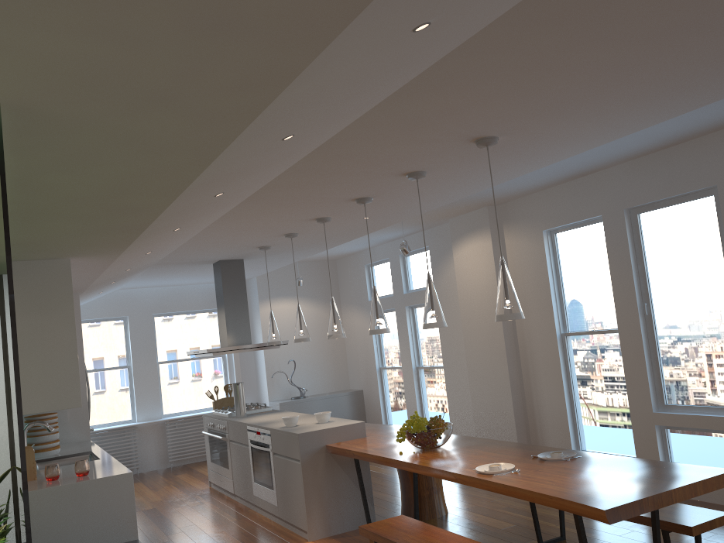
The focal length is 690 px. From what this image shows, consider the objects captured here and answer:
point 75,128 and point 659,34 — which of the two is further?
point 659,34

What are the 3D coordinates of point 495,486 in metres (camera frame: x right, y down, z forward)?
(0.70, 1.13, 3.59)

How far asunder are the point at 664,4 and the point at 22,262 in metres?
3.94

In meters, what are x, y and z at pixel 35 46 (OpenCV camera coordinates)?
(-0.72, -0.50, 1.52)

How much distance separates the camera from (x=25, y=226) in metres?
3.41

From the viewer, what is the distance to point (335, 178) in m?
4.27

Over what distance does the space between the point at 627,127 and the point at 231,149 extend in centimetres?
237

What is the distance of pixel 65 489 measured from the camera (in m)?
4.38

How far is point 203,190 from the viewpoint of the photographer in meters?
3.27

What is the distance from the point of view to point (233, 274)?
24.9ft

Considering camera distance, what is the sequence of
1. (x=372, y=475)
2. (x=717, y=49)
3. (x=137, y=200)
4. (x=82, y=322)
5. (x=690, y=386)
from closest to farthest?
(x=717, y=49)
(x=137, y=200)
(x=690, y=386)
(x=372, y=475)
(x=82, y=322)

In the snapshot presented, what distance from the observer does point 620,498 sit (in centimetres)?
303

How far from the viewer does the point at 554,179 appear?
238 inches

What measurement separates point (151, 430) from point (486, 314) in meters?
5.13

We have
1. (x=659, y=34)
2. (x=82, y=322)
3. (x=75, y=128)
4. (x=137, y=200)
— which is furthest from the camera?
(x=82, y=322)

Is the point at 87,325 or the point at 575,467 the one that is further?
the point at 87,325

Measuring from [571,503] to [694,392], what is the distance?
276cm

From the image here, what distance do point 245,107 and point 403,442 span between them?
364cm

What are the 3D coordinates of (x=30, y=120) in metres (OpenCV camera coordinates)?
(-0.95, -0.43, 1.97)

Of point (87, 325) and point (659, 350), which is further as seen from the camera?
point (87, 325)

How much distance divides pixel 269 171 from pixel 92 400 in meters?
6.87

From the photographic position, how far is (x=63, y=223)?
3.43 metres

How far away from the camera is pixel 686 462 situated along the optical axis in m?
5.40
